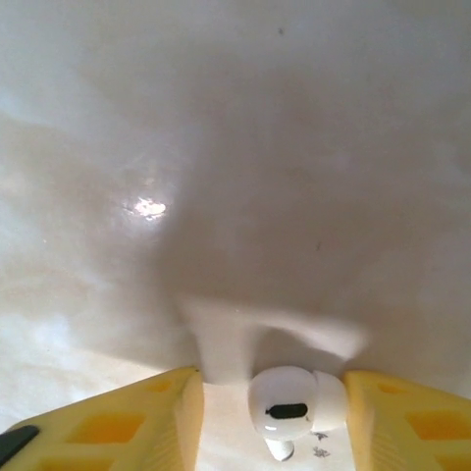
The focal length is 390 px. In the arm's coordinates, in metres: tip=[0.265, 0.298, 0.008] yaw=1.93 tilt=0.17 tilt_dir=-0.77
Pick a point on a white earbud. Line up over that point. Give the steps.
White earbud: at (294, 401)
Where the gripper would land: (276, 385)
Error right in the picture ≈ 0.005 m
Error up in the picture ≈ 0.002 m
Picture right, in the arm's axes = (cos(yaw), sin(yaw)) = (cos(1.93), sin(1.93)) = (-0.352, 0.936)
Picture up, in the arm's axes = (-sin(yaw), cos(yaw)) = (-0.936, -0.352)
Move = error right × picture right + error up × picture up = 0.005 × (-0.352, 0.936) + 0.002 × (-0.936, -0.352) = (-0.004, 0.004) m
New position = tip + move = (0.265, 0.298) + (-0.004, 0.004) = (0.261, 0.302) m
Distance to move = √((-0.004)² + 0.004²) = 0.006 m
Lined up already (within 0.02 m)? 0.006 < 0.02, so yes
